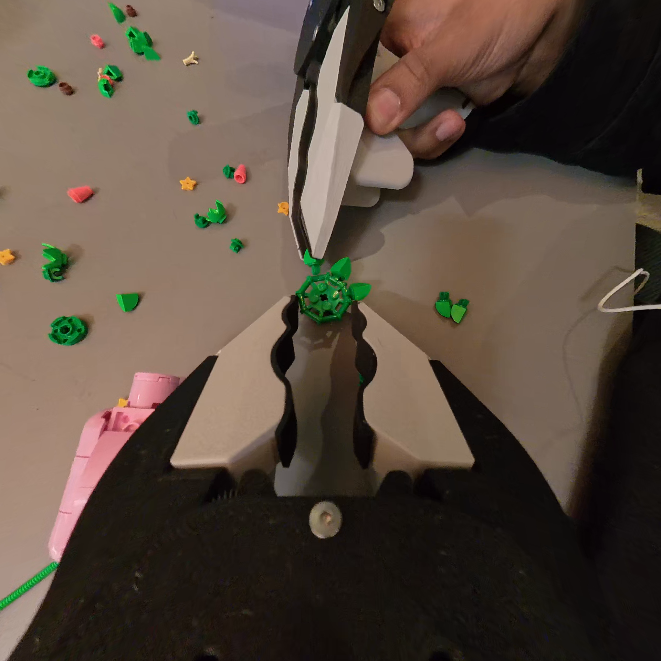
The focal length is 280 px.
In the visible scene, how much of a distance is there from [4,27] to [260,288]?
29.8cm

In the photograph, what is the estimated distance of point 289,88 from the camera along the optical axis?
219 mm

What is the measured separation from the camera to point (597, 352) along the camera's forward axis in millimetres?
172

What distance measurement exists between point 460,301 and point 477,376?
0.152ft

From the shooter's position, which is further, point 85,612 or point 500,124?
point 500,124

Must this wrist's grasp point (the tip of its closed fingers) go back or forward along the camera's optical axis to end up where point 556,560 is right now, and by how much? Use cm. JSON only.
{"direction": "back", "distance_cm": 10.4}

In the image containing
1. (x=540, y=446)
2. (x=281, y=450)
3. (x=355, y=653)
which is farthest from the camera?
(x=540, y=446)

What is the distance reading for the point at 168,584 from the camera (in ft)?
0.139

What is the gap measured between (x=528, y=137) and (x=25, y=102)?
0.354 metres

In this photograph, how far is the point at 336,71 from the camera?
12.0cm

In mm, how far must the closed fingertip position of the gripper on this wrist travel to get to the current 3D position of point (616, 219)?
229

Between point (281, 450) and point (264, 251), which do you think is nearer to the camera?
point (281, 450)

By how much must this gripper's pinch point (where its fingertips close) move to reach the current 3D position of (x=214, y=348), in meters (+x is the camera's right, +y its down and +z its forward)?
(-0.065, 0.024, 0.002)

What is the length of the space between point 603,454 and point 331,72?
235 mm

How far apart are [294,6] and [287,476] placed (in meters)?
0.381

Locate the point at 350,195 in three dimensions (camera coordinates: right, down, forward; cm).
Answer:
(1.3, -8.3, 17.0)

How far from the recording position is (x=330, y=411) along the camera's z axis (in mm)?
149

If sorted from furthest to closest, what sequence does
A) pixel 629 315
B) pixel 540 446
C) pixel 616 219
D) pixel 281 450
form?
pixel 616 219 > pixel 629 315 > pixel 540 446 > pixel 281 450

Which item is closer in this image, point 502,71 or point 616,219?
point 502,71

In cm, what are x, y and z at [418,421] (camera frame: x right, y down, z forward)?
(2.3, 2.4, 7.3)

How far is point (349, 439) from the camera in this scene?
146 mm

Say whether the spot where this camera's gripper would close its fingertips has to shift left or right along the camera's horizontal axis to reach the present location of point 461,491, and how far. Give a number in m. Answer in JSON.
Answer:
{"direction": "right", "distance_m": 0.027}

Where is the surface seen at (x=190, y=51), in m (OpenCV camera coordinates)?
(-0.112, -0.224, 0.222)

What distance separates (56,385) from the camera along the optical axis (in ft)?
0.467

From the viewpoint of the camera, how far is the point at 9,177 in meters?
0.175

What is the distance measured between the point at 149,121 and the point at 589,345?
0.333 meters

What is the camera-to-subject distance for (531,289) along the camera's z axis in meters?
0.182
